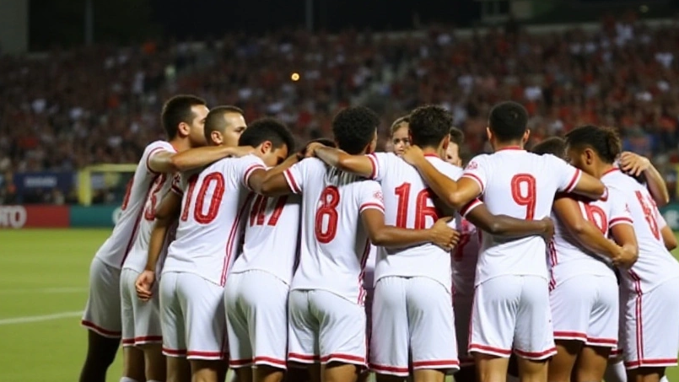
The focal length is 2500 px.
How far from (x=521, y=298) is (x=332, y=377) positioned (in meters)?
1.06

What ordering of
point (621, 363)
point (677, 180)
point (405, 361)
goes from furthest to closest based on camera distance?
1. point (677, 180)
2. point (621, 363)
3. point (405, 361)

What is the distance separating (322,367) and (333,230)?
0.71 meters

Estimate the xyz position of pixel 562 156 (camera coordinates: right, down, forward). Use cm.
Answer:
(136, -21, 1525)

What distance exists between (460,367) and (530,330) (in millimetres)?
1254

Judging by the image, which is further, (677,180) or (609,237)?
(677,180)

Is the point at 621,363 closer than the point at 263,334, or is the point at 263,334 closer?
the point at 263,334

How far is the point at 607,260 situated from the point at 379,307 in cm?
151

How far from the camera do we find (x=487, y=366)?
12.9m

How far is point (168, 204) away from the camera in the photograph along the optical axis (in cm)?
1425

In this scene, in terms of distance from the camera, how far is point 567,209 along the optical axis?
528 inches

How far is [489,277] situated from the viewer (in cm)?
1294

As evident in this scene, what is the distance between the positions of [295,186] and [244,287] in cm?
60

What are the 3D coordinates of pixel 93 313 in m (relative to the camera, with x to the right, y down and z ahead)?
(-1.55, 0.77, 15.80)

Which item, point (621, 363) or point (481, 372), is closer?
point (481, 372)

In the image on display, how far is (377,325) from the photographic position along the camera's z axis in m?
12.9

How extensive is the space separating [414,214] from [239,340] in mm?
1314

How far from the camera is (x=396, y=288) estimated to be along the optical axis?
12.7 metres

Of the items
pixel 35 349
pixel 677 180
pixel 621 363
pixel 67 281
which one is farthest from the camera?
pixel 677 180

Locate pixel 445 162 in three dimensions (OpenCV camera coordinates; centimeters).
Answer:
(58, -16, 1352)

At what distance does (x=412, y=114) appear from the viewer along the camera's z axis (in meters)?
13.4

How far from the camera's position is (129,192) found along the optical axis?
15.4 metres

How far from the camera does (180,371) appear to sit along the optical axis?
1390cm
